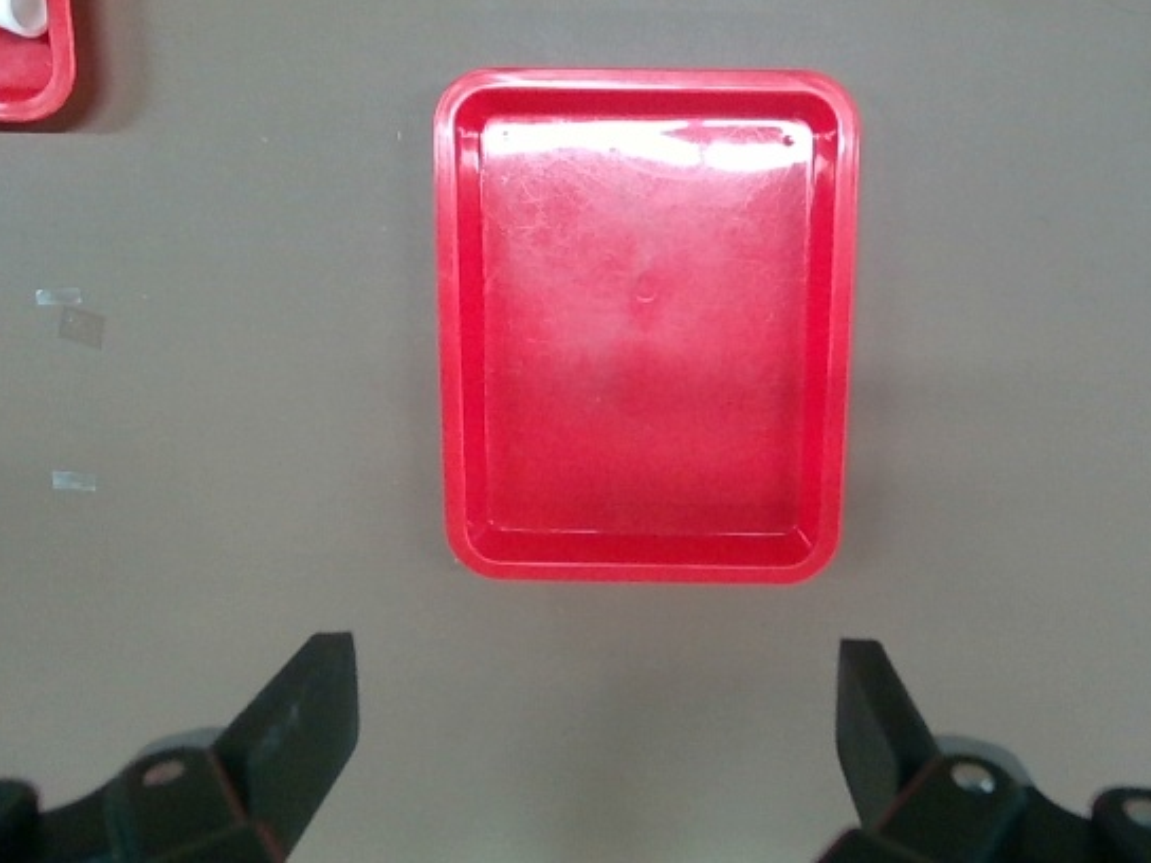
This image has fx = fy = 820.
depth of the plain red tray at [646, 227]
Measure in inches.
21.5 inches
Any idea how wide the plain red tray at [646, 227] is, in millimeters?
264 millimeters
